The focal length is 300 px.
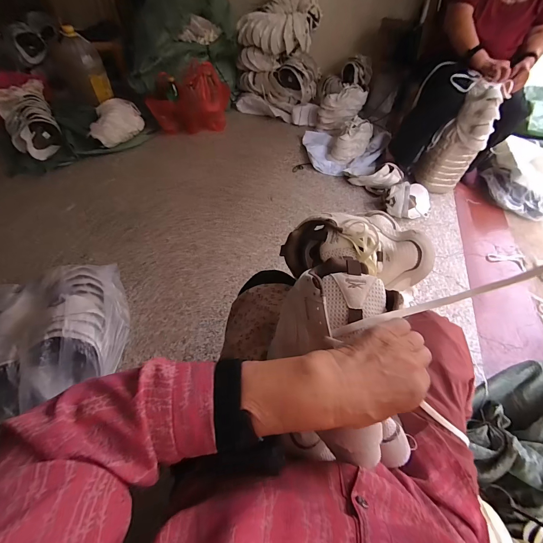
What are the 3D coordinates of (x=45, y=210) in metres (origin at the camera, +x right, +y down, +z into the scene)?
(-0.874, -0.234, 1.140)

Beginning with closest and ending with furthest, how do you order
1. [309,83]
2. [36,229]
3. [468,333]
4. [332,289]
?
[332,289]
[468,333]
[36,229]
[309,83]

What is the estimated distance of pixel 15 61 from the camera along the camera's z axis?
1785mm

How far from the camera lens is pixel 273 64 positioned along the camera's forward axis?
165.4cm

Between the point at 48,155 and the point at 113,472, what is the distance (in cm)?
161.8

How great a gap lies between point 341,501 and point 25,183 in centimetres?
155.6

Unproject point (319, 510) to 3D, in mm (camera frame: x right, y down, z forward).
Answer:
(39, 193, 238)

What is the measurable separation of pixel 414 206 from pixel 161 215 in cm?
106.3

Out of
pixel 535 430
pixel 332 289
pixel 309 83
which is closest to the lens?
pixel 332 289

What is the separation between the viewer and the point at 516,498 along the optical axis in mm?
615

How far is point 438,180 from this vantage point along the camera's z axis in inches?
53.11

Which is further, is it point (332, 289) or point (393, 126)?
point (393, 126)

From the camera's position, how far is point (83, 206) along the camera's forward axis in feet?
3.847

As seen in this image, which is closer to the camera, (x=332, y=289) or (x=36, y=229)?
(x=332, y=289)

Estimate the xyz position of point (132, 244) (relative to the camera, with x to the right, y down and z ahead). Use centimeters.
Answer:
(-51.7, -10.1, 109.5)

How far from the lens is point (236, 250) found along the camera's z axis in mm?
1130

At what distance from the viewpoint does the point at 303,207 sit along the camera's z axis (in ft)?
4.273

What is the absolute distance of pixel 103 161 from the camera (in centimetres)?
138.4

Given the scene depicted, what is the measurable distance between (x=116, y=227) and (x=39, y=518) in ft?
3.690

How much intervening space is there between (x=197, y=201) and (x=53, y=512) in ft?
3.949

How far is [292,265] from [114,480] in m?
0.325

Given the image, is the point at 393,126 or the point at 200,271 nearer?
the point at 200,271

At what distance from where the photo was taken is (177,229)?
115.0 cm
